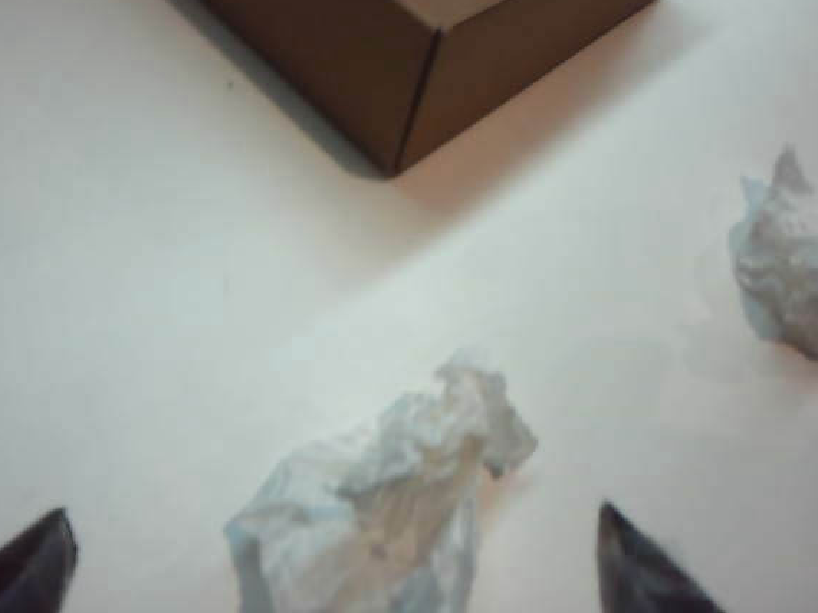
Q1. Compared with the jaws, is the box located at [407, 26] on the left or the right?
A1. right

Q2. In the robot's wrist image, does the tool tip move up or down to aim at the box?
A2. up

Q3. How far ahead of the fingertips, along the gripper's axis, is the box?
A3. 12.9 centimetres

